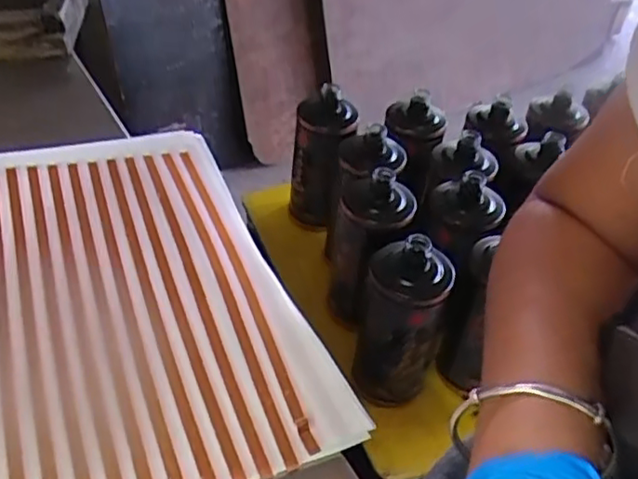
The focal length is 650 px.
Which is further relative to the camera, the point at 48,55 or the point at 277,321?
the point at 48,55

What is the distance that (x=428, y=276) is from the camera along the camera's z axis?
0.609 meters

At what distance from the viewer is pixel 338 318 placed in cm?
75.0

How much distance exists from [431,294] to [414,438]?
16.8 centimetres

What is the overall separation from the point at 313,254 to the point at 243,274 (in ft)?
1.792

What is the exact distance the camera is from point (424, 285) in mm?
605

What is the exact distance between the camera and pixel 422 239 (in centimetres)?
60.8

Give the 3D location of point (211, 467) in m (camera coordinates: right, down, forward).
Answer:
(-0.048, 0.102, 0.288)

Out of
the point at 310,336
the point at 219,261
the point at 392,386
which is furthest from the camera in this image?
the point at 392,386

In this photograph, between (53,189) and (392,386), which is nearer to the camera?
(53,189)

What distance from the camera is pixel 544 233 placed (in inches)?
12.81

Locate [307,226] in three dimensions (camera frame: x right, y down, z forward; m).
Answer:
(-0.017, -0.019, 0.931)

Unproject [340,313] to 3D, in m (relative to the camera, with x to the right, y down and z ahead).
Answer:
(0.025, 0.086, 0.745)

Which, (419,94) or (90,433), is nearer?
(90,433)

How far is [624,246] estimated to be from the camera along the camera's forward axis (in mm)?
313

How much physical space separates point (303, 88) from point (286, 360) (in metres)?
1.548

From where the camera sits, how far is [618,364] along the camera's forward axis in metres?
0.240

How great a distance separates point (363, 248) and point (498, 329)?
394mm

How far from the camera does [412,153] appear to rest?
2.663 ft

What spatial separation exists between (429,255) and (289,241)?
0.338 meters

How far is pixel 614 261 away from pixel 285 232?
644mm

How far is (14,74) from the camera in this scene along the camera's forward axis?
558mm

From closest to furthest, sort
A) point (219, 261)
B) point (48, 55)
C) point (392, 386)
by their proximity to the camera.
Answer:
1. point (219, 261)
2. point (48, 55)
3. point (392, 386)
